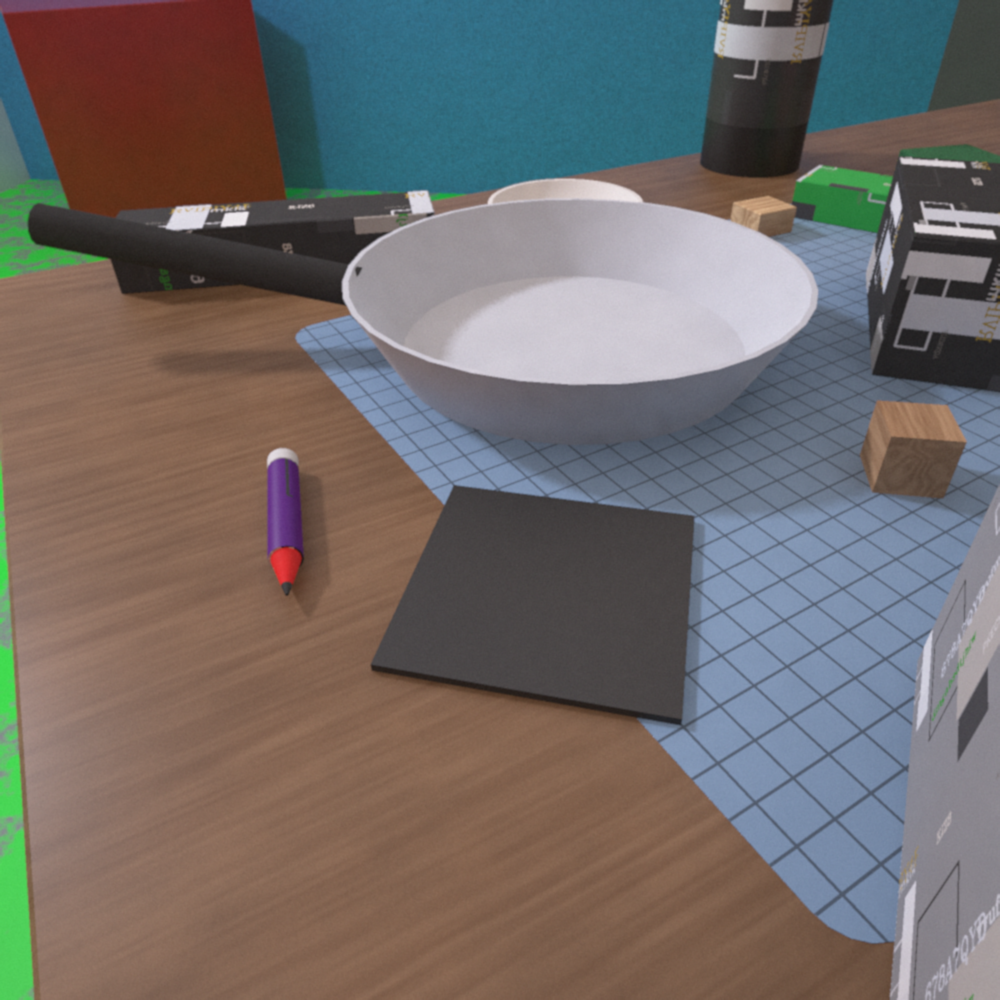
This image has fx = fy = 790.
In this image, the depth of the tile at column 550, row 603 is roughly 277 mm.
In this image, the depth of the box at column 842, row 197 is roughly 572 mm.
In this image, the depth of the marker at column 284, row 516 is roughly 303 mm.
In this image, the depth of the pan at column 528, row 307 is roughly 471 mm.
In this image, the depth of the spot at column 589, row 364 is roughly 413 mm.
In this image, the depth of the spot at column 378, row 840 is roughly 212 mm.
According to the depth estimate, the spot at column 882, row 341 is 395 mm from the camera.
